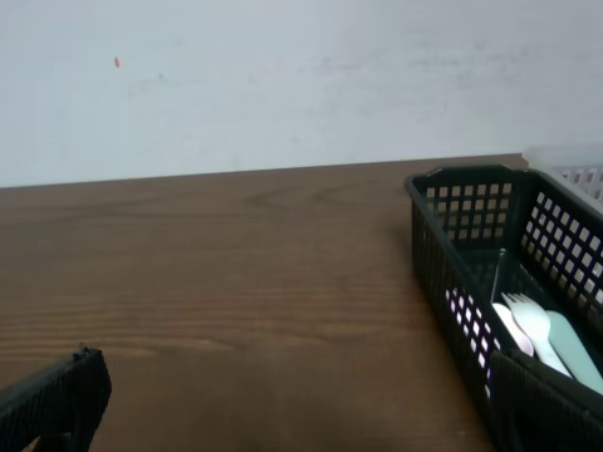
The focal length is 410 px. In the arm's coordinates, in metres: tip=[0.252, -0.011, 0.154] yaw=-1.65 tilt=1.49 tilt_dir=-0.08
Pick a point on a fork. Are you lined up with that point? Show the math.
Fork: pixel (530, 329)
Going straight down, the gripper lands: below the image
Gap right in the image ≈ 0.177 m
Gap up in the image ≈ 0.161 m
Image right, in the arm's axes = (cos(yaw), sin(yaw)) = (cos(-1.65), sin(-1.65)) = (-0.079, -0.997)
Image up, in the arm's axes = (-sin(yaw), cos(yaw)) = (0.997, -0.079)
Move = gap right × image right + gap up × image up = 0.177 × (-0.079, -0.997) + 0.161 × (0.997, -0.079) = (0.147, -0.189) m
Target = tip + move = (0.252, -0.011) + (0.147, -0.189) = (0.399, -0.200) m
Length of the move = √(0.147² + (-0.189)²) = 0.239 m
Lined up (within 0.02 m)? 0.239 ≥ 0.02, so no
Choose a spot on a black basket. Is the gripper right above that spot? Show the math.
Black basket: pixel (440, 251)
Going straight down, the gripper lands: below the image
Gap right in the image ≈ 0.106 m
Gap up in the image ≈ 0.183 m
Image right, in the arm's axes = (cos(yaw), sin(yaw)) = (cos(-1.65), sin(-1.65)) = (-0.079, -0.997)
Image up, in the arm's axes = (-sin(yaw), cos(yaw)) = (0.997, -0.079)
Move = gap right × image right + gap up × image up = 0.106 × (-0.079, -0.997) + 0.183 × (0.997, -0.079) = (0.174, -0.120) m
Target = tip + move = (0.252, -0.011) + (0.174, -0.120) = (0.426, -0.131) m
Length of the move = √(0.174² + (-0.120)²) = 0.211 m
Lined up (within 0.02 m)? 0.211 ≥ 0.02, so no
